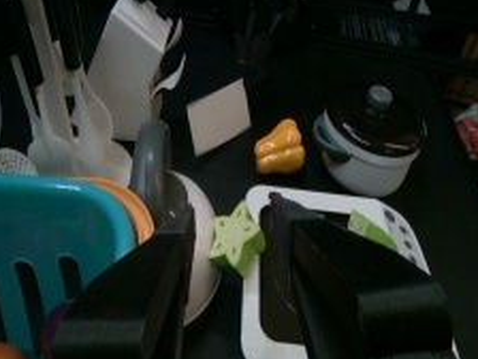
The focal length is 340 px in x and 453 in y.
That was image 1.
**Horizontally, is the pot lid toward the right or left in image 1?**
right

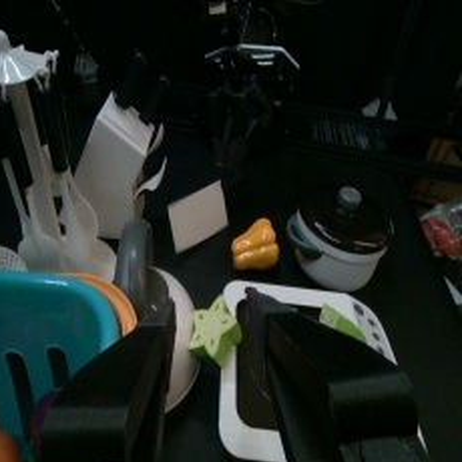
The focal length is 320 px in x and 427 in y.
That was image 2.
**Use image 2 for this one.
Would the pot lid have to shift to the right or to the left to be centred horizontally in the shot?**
left

